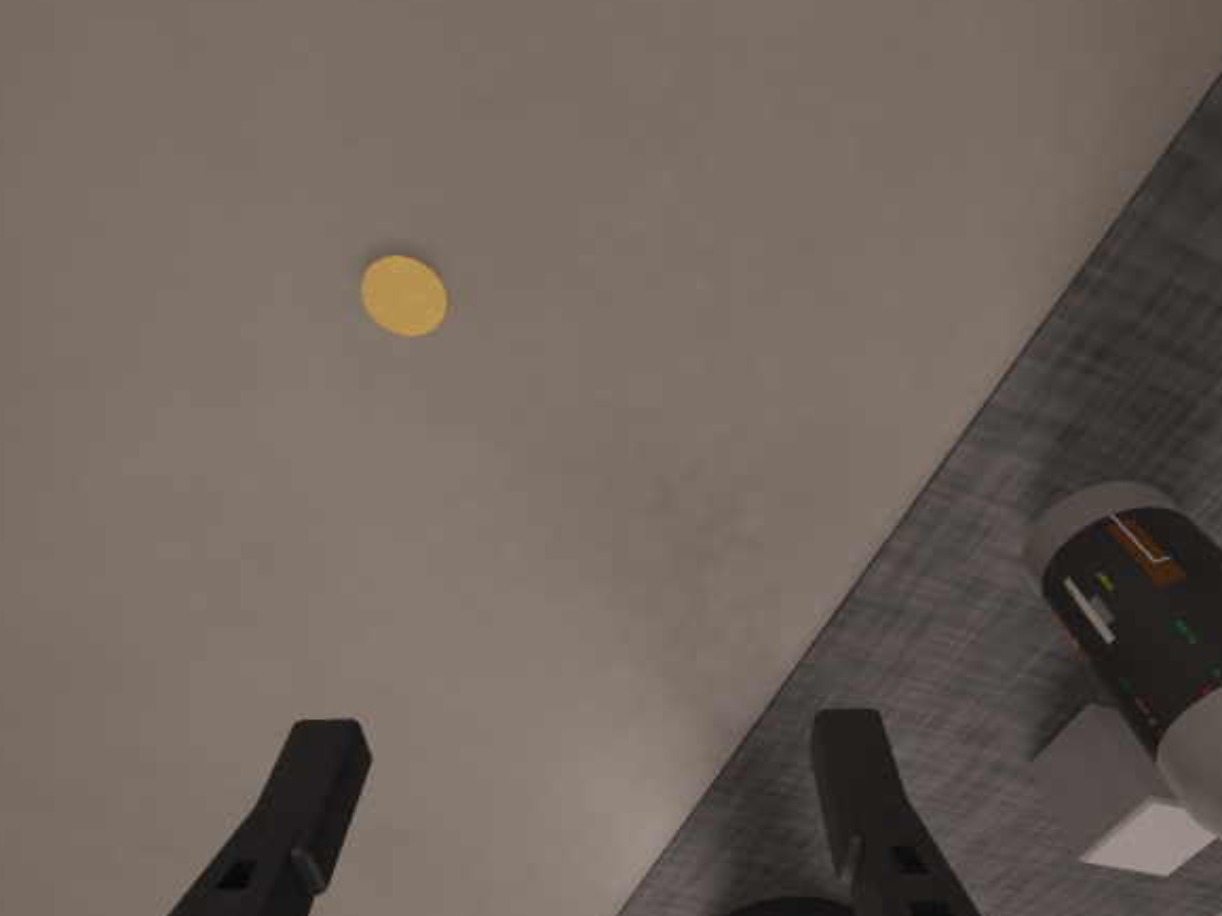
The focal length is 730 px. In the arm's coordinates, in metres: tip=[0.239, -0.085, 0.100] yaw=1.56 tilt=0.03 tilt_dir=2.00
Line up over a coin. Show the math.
Coin: pixel (404, 294)
Spot straight below the gripper: (606, 356)
Error right in the picture ≈ -0.055 m
Error up in the picture ≈ 0.021 m
Picture right, in the arm's axes = (cos(yaw), sin(yaw)) = (cos(1.56), sin(1.56)) = (0.011, 1.000)
Picture up, in the arm's axes = (-sin(yaw), cos(yaw)) = (-1.000, 0.011)
Move = error right * picture right + error up * picture up = -0.055 * (0.011, 1.000) + 0.021 * (-1.000, 0.011) = (-0.022, -0.055) m
Target = tip + move = (0.239, -0.085) + (-0.022, -0.055) = (0.217, -0.140) m
Length of the move = sqrt((-0.022)^2 + (-0.055)^2) = 0.059 m
Lined up already (within 0.02 m)? 0.059 >= 0.02, so no
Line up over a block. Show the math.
Block: pixel (1115, 796)
Spot straight below the gripper: (606, 356)
Error right in the picture ≈ 0.195 m
Error up in the picture ≈ -0.179 m
Picture right, in the arm's axes = (cos(yaw), sin(yaw)) = (cos(1.56), sin(1.56)) = (0.011, 1.000)
Picture up, in the arm's axes = (-sin(yaw), cos(yaw)) = (-1.000, 0.011)
Move = error right * picture right + error up * picture up = 0.195 * (0.011, 1.000) + (-0.179) * (-1.000, 0.011) = (0.181, 0.193) m
Target = tip + move = (0.239, -0.085) + (0.181, 0.193) = (0.420, 0.108) m
Length of the move = sqrt(0.181^2 + 0.193^2) = 0.265 m
Lined up already (within 0.02 m)? 0.265 >= 0.02, so no
